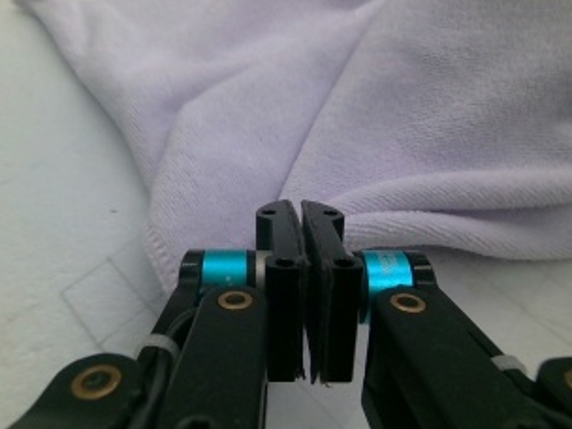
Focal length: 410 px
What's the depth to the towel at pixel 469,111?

14.5 cm

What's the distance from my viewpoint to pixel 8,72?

19.0 cm

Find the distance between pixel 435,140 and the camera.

14.7 cm

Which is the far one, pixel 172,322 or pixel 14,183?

pixel 14,183

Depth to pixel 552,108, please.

14.6 cm

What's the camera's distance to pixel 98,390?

5.4 cm

